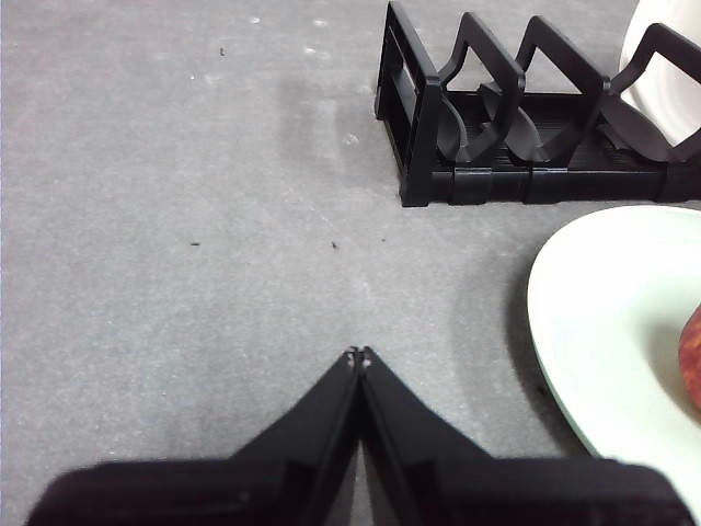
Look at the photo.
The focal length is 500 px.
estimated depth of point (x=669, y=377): 22.4 cm
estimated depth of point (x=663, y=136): 34.1 cm
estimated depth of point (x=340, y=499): 9.7 cm
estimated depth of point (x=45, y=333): 21.7 cm
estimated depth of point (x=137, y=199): 28.4 cm
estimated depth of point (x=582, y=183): 31.8 cm
